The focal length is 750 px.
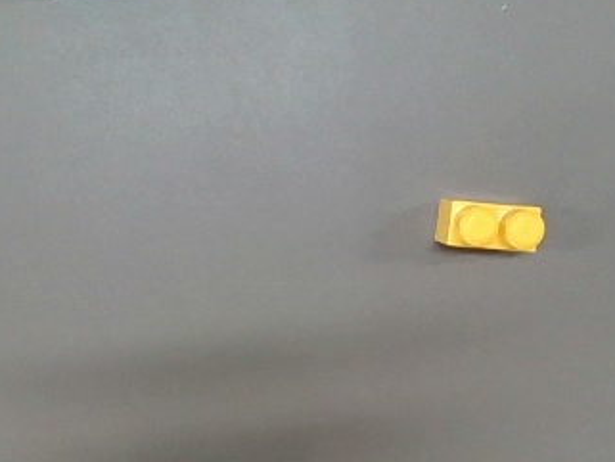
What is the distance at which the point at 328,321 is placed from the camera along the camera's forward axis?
0.556 metres

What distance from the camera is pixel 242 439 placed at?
0.557 meters

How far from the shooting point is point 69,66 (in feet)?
1.729

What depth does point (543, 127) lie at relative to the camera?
560 millimetres

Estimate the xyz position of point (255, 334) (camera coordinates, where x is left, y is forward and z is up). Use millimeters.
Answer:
(39, 552, -78)

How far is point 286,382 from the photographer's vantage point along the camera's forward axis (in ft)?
1.827

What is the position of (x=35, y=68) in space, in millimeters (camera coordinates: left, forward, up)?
(192, 524, 114)

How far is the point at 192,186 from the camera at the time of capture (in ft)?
1.773

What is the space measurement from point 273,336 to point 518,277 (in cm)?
18.8

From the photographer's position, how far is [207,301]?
54.7 centimetres

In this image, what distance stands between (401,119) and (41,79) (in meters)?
0.257

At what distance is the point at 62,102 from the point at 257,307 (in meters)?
0.203

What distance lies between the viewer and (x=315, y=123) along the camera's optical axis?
0.545m

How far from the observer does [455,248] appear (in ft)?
1.838

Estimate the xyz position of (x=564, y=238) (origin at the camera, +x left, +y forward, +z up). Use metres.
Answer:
(-0.189, 0.568, -0.007)

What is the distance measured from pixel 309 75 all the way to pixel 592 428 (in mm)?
346

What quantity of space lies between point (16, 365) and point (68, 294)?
0.068 meters

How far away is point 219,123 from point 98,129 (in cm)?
8.6
